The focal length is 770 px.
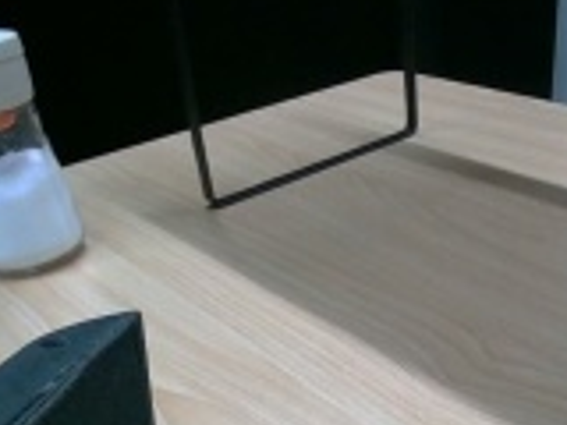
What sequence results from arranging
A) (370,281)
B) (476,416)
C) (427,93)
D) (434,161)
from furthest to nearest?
1. (427,93)
2. (434,161)
3. (370,281)
4. (476,416)

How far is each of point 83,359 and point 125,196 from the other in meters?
0.674

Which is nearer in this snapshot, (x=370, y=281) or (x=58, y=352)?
(x=58, y=352)

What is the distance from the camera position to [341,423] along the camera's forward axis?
0.397 meters

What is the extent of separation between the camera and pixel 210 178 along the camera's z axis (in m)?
0.762

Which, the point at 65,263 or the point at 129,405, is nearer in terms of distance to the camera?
the point at 129,405

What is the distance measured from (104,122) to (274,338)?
93.8 centimetres

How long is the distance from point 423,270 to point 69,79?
0.915 metres

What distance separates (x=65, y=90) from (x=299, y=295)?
889 mm

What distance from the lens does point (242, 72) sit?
4.547 feet

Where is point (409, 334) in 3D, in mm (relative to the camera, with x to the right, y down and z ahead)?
(77, 75, 466)

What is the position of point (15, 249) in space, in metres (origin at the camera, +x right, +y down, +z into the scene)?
(-0.191, 0.029, 0.611)

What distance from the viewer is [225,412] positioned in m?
0.423

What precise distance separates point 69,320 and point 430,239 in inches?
10.26

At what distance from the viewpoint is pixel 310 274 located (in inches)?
21.94

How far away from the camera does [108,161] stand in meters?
0.851

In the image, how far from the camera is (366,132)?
2.767ft

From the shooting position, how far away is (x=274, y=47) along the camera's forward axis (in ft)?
4.640

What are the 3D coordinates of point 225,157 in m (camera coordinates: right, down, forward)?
(-0.055, -0.054, 0.818)

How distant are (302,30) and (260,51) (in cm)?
9.9

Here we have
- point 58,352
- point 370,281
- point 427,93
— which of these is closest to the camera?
point 58,352

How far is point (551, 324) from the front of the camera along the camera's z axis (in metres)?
0.453

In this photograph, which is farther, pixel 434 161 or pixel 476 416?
pixel 434 161
